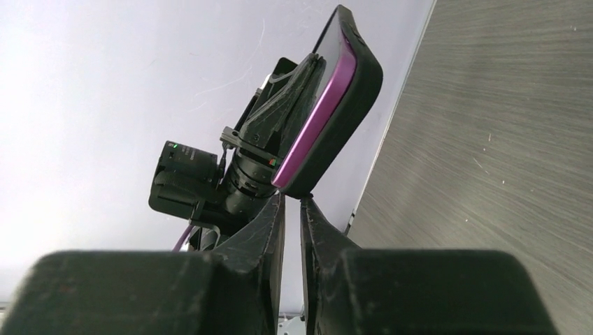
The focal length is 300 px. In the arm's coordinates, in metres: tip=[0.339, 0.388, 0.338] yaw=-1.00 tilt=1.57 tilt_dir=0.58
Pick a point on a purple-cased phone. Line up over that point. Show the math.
Purple-cased phone: at (330, 97)
Where the gripper would land: right of the picture
Offset right in the picture ≈ 0.056 m (measured in the arm's xy plane; from this camera angle, the point appears left of the landing spot)
Offset up in the picture ≈ 0.013 m
Picture right, in the arm's axes = (cos(yaw), sin(yaw)) = (cos(-1.00), sin(-1.00)) = (0.540, -0.841)
Picture up, in the arm's axes = (-sin(yaw), cos(yaw)) = (0.841, 0.540)
Move = offset right * picture right + offset up * picture up = 0.056 * (0.540, -0.841) + 0.013 * (0.841, 0.540) = (0.041, -0.040) m
New position = tip + move = (0.339, 0.388) + (0.041, -0.040) = (0.380, 0.348) m
Length of the move = sqrt(0.041^2 + (-0.040)^2) = 0.057 m
Already lined up (within 0.02 m)? 0.057 >= 0.02, so no
